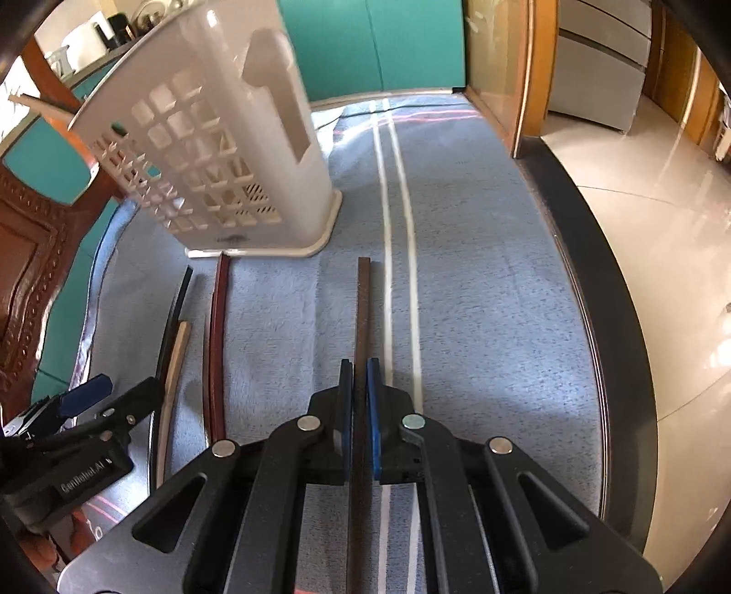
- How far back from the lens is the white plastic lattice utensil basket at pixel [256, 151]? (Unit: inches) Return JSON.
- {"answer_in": 4.3}
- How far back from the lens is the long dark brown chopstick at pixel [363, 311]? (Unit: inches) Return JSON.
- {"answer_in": 5.8}
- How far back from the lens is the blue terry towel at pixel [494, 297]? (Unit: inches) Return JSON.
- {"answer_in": 5.2}
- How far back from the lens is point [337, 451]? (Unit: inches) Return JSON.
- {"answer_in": 2.8}
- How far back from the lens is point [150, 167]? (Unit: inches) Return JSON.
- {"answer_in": 4.8}
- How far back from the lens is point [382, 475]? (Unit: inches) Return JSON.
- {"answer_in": 2.6}
